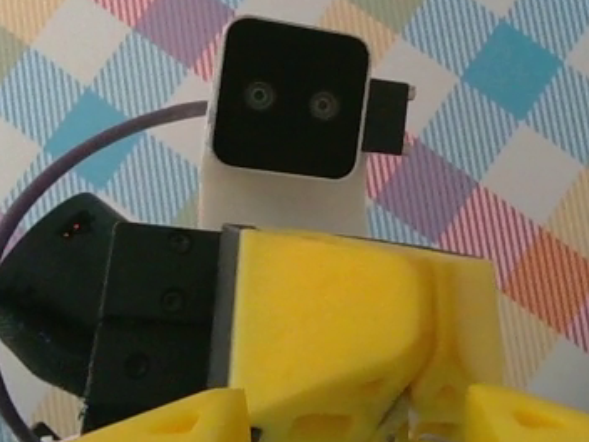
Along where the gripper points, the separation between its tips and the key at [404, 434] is 8 mm.
